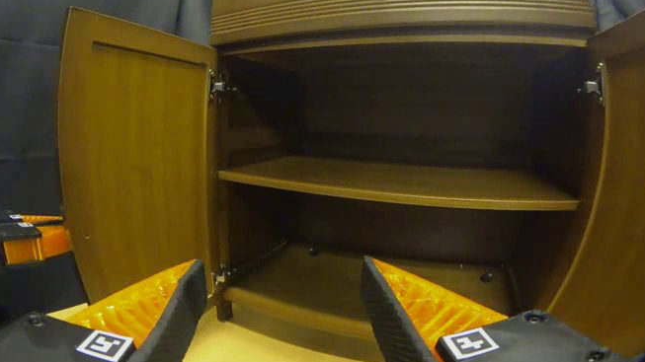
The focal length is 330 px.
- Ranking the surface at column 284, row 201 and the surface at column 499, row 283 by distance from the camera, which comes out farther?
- The surface at column 284, row 201 lies farther out.
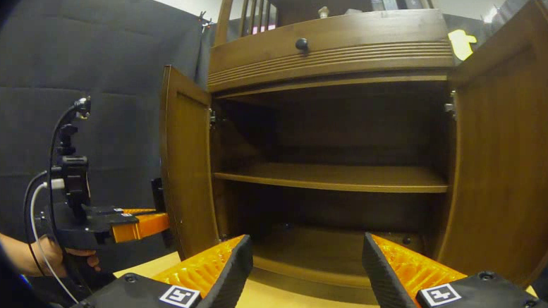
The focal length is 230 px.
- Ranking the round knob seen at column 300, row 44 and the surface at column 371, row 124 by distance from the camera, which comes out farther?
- The surface at column 371, row 124 lies farther out.
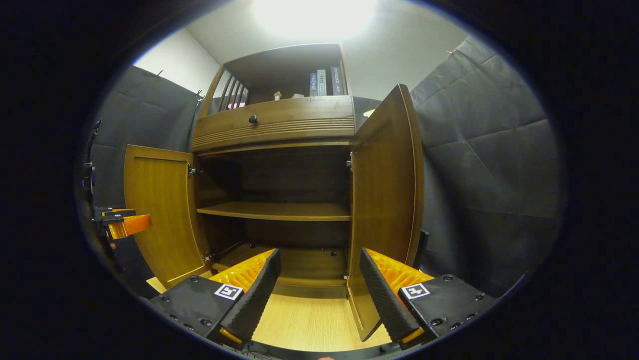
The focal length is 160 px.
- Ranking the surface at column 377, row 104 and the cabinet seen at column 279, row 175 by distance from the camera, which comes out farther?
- The surface at column 377, row 104 lies farther out.
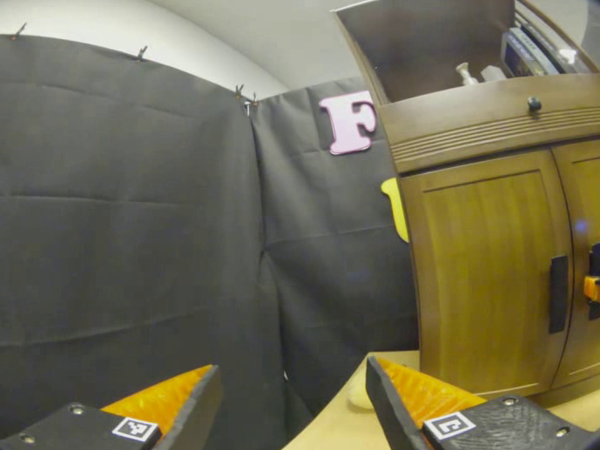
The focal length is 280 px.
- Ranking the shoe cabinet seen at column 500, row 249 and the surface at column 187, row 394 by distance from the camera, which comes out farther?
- The shoe cabinet seen at column 500, row 249 lies farther out.
